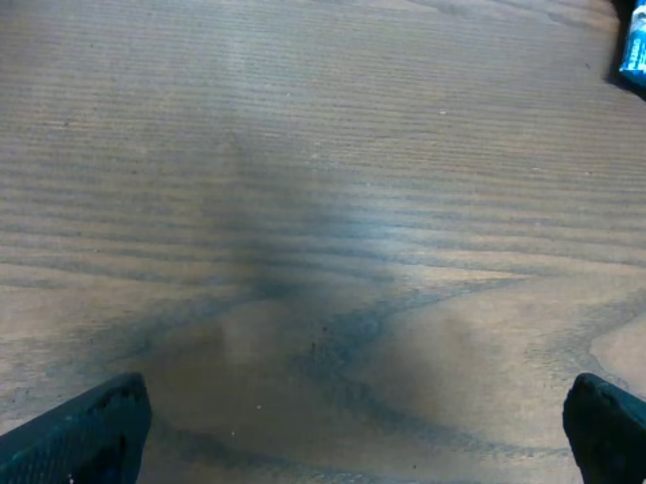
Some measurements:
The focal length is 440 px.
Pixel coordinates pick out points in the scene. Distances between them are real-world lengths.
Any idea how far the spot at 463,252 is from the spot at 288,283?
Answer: 8.3 cm
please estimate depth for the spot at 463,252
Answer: 20.3 cm
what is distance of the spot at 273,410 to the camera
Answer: 16.7 cm
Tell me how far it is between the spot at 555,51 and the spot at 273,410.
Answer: 27.2 cm
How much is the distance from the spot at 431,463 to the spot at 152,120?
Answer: 19.6 cm
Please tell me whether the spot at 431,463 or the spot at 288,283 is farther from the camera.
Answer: the spot at 288,283
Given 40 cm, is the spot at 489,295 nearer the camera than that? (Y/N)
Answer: Y
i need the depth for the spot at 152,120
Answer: 21.7 cm
